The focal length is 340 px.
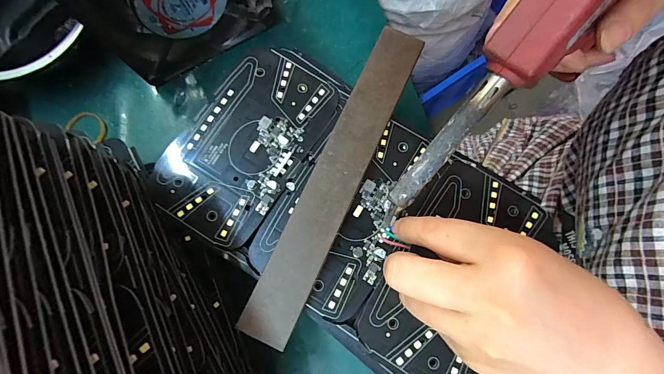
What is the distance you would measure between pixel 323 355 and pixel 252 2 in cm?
27.5

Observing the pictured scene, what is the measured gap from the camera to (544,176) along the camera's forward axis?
33.3 cm

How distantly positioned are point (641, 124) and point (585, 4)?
0.319 feet

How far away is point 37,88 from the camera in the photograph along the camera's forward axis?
0.913ft

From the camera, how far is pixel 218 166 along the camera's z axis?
218mm

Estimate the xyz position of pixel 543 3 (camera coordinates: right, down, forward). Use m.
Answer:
(0.089, -0.077, 0.142)

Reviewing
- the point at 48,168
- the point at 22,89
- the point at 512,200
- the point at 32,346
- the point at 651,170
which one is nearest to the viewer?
the point at 32,346

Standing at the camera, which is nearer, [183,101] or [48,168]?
[48,168]

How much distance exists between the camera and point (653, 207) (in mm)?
162

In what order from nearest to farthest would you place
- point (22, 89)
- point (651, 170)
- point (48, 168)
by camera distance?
point (48, 168) < point (651, 170) < point (22, 89)

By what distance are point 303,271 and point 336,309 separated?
33 millimetres

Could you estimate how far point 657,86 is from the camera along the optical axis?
0.186 metres

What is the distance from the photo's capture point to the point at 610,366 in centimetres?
13.4

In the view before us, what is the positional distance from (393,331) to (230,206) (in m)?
0.126

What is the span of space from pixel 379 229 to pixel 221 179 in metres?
0.107

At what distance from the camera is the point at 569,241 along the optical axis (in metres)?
0.259

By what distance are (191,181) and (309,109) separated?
90 mm

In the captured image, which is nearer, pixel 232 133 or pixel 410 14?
pixel 232 133

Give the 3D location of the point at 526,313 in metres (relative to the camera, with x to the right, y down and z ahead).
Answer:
(0.074, 0.048, 0.128)

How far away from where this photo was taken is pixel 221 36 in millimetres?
280

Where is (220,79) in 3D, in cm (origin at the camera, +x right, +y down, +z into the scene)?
(-9.4, -9.0, 28.3)

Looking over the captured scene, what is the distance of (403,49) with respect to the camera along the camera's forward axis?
22.1cm

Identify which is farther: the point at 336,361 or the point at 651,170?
the point at 336,361
